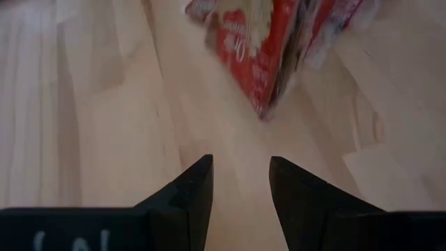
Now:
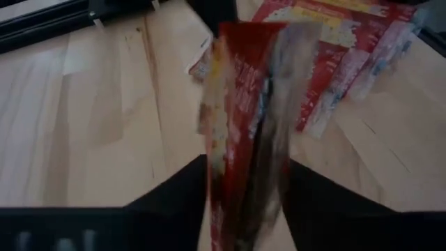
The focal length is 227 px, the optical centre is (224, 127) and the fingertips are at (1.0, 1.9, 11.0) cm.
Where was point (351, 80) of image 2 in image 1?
[355, 6]
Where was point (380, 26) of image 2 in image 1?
out of view
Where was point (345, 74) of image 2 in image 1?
[348, 0]
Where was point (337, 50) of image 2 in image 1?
out of view
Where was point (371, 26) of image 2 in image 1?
out of view
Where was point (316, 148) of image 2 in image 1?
[316, 79]
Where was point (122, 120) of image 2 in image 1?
[123, 63]
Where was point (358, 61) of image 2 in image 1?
out of view
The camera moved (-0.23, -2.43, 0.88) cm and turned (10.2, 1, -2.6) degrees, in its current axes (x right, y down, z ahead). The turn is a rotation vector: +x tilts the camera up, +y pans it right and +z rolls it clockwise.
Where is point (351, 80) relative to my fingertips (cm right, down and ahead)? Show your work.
In image 1: (355, 6)
Lens distortion: small, but the shift is too small to rely on once the turn is undone
Depth ≈ 24.7 cm
Right of the camera ≈ 14.0 cm
Down from the camera ≈ -5.2 cm
Offset = (right, down, depth) - fingertips = (14.0, -5.2, 24.7) - (1.0, 1.9, 11.0) = (13.0, -7.1, 13.7) cm
Between the fingers? no
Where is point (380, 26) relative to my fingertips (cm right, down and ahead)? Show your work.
In image 1: out of view, so can't triangulate
Depth ≈ 25.6 cm
Right of the camera ≈ 17.9 cm
Down from the camera ≈ -11.7 cm
Offset = (right, down, depth) - fingertips = (17.9, -11.7, 25.6) - (1.0, 1.9, 11.0) = (16.9, -13.6, 14.6) cm
Between the fingers? no
